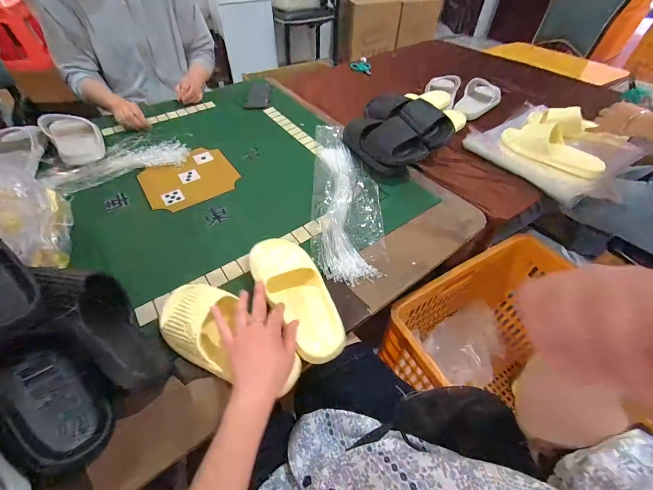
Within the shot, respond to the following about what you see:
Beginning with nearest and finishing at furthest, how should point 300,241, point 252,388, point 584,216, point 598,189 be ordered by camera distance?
point 252,388
point 300,241
point 598,189
point 584,216

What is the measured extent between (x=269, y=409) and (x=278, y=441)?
119 mm

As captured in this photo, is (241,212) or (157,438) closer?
(157,438)

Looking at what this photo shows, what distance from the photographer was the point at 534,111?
90.7 cm

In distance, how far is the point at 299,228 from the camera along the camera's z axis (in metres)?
0.620

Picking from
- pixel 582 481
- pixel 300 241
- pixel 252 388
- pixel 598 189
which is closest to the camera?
pixel 582 481

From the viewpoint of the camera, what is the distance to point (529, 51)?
68.26 inches

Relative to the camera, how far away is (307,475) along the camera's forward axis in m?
0.366

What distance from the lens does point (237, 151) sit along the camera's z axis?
0.811 m

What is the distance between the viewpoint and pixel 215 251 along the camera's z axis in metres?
0.698

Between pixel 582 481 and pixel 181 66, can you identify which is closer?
pixel 582 481

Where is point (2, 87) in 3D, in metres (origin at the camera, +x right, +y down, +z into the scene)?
(-1.291, -0.625, 1.162)

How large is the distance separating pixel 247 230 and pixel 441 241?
448 millimetres

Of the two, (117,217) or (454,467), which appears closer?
(454,467)

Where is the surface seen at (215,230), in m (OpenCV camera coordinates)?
(-0.266, -0.035, 0.698)

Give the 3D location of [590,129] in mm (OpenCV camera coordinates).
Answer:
(760, -333, 841)

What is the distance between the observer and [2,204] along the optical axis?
0.427m

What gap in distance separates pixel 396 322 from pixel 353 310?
0.470 feet

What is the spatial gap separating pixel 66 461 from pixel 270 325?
0.275 meters

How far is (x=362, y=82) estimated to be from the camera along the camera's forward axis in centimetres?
124.0

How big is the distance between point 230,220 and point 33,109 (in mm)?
1159

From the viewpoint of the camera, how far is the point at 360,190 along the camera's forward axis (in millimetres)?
670
